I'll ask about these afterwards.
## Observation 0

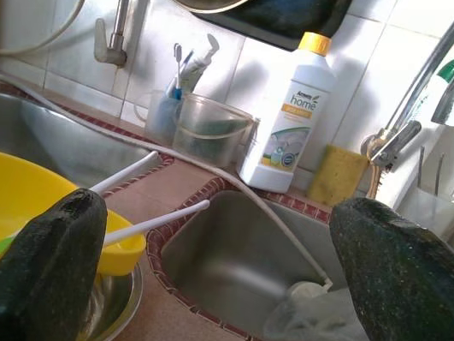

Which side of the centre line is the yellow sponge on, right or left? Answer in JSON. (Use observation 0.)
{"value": "right"}
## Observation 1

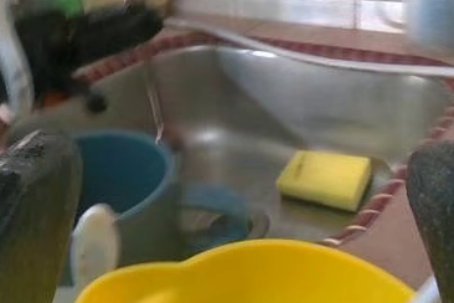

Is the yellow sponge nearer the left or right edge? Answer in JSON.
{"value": "right"}
